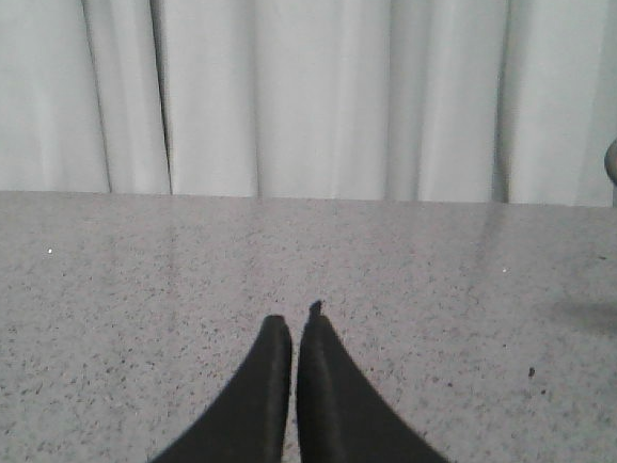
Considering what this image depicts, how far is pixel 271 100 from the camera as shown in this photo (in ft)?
2.04

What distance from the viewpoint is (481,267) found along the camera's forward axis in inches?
18.89

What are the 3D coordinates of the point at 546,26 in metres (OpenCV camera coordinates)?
(0.266, -0.230, 0.588)

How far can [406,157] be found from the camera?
653 millimetres

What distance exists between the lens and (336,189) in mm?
636

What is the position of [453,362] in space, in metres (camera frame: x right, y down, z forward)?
(0.092, 0.083, 0.343)

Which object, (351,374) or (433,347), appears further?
(433,347)

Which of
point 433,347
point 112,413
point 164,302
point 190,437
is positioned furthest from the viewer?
point 164,302

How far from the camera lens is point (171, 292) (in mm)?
412

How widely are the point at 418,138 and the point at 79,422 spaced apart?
0.49 m

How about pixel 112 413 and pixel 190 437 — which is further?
pixel 112 413

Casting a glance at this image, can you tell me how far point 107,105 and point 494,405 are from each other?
1.631ft

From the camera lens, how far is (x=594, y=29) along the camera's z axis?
1.897 feet

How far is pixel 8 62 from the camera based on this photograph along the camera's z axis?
0.56 meters

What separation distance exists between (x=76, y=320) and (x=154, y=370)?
0.09 m

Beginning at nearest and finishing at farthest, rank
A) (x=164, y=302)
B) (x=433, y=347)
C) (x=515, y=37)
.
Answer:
(x=433, y=347)
(x=164, y=302)
(x=515, y=37)

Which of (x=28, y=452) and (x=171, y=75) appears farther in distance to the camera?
(x=171, y=75)

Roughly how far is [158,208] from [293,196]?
0.548 feet

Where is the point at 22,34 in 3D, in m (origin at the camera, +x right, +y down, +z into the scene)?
(-0.302, -0.208, 0.545)

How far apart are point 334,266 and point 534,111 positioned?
338 millimetres

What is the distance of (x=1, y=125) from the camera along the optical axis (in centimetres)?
58.8

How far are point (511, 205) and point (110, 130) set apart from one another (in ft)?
1.60

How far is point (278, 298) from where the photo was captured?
41.0 cm
